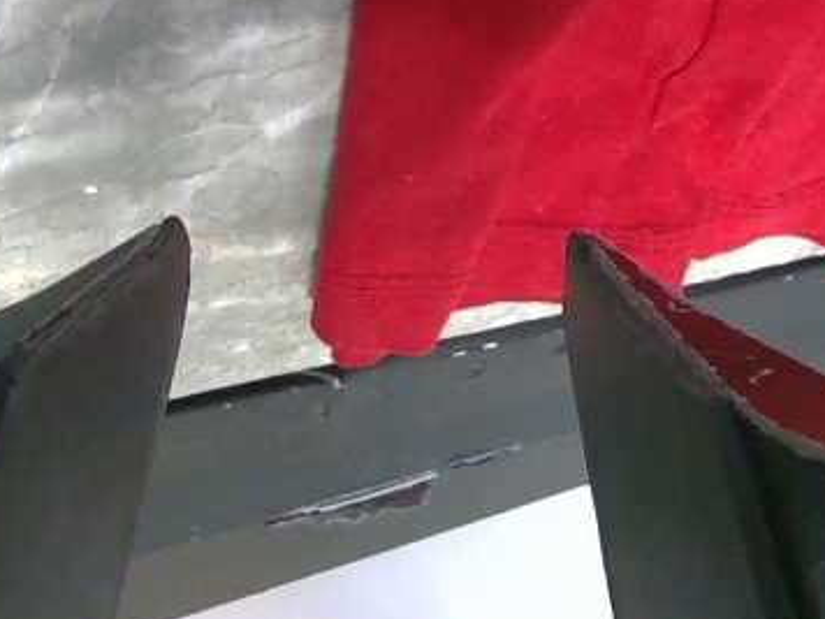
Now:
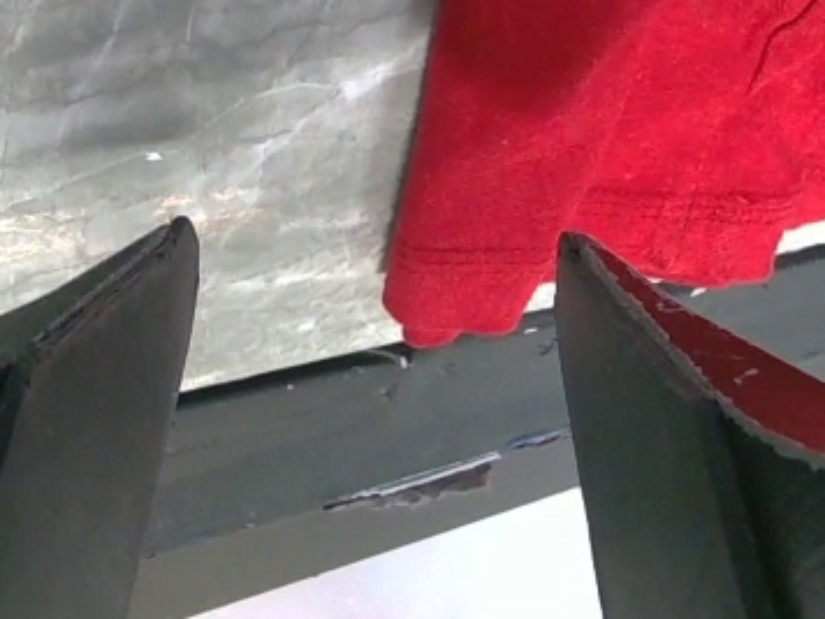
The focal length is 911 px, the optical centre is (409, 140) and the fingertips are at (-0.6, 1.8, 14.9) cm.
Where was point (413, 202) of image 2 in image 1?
[334, 231]
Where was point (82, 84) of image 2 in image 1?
[23, 126]
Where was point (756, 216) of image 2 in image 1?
[663, 246]
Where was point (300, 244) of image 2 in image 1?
[231, 271]
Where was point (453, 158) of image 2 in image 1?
[368, 191]
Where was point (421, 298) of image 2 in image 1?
[347, 321]
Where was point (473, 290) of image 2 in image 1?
[395, 314]
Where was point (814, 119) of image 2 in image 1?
[712, 156]
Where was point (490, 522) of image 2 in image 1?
[431, 541]
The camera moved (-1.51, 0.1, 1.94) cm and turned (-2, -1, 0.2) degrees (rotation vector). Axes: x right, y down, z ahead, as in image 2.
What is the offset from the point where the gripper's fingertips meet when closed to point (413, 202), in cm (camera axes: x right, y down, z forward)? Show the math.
Match in image 1: (334, 231)
Lens distortion: small
Corrected for the turn = (334, 231) rotated by (2, 1, -0.2) degrees = (350, 199)
Shift in x = 350 - 413 = -63 px
Pixels from centre = 350 - 409 = -59 px
Depth = (focal length * move right - pixels from centre * move ahead) / shift = (911 * (-1.51) - (-59) * 1.94) / (-63) = (-1375.61 - (-114.46)) / (-63) = -1261.15 / (-63) = 20.0 cm
Right of the camera = (x - centre x) * depth / focal length = (413 - 409) * 20.0 / 911 = 0.1 cm
Down from the camera = (y - centre y) * depth / focal length = (202 - 140) * 20.0 / 911 = 1.4 cm
Offset = (right, down, depth) - fingertips = (0.1, 1.4, 20.0) - (-0.6, 1.8, 14.9) = (0.7, -0.4, 5.1) cm
Would the fingertips close on that exact spot? no
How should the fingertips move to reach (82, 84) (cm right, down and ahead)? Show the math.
Match in image 1: (23, 126)
Lens distortion: small
Corrected for the turn = (23, 126) rotated by (2, 1, -0.2) degrees = (41, 96)
Shift in x = 41 - 82 = -41 px
Pixels from centre = 41 - 409 = -368 px
Depth = (focal length * move right - pixels from centre * move ahead) / shift = (911 * (-1.51) - (-368) * 1.94) / (-41) = (-1375.61 - (-713.92)) / (-41) = -661.69 / (-41) = 16.1 cm
Right of the camera = (x - centre x) * depth / focal length = (82 - 409) * 16.1 / 911 = -5.8 cm
Down from the camera = (y - centre y) * depth / focal length = (84 - 140) * 16.1 / 911 = -1.0 cm
Offset = (right, down, depth) - fingertips = (-5.8, -1.0, 16.1) - (-0.6, 1.8, 14.9) = (-5.2, -2.8, 1.2) cm
Would the fingertips close on that exact spot? no
